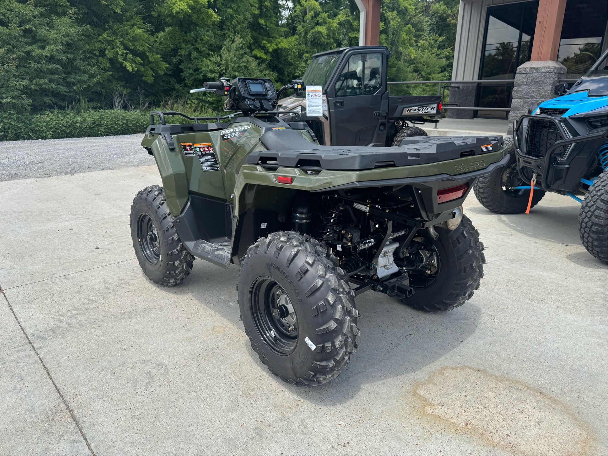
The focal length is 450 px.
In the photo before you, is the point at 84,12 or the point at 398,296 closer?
the point at 398,296

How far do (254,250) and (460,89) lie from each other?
16138mm

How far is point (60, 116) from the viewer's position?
15.9 meters

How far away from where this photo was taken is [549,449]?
6.96ft

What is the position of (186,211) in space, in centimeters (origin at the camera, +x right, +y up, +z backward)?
(-93, 13, -354)

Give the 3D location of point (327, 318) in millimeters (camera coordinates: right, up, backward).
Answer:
(118, -450, -2234)

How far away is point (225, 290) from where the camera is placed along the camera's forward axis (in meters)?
3.89

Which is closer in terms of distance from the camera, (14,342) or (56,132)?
(14,342)

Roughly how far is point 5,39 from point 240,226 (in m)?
17.8

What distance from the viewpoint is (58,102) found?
1809cm

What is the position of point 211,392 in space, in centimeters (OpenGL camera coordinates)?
(-52, -93, -253)

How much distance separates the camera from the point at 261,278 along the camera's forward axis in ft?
8.34

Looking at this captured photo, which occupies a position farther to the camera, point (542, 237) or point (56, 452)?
point (542, 237)

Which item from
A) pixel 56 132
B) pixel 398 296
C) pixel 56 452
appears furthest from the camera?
pixel 56 132

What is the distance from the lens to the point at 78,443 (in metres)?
2.17

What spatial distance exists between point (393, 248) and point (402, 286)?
0.30m

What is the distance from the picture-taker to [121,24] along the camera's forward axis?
21125 millimetres

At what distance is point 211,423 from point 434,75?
109ft

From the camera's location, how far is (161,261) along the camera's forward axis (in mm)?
3693

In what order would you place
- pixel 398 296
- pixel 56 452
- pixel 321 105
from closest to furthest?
pixel 56 452 → pixel 398 296 → pixel 321 105

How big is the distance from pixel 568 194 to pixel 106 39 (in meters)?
21.2

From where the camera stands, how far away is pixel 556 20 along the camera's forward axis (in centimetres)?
876

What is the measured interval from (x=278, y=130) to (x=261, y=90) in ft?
1.68
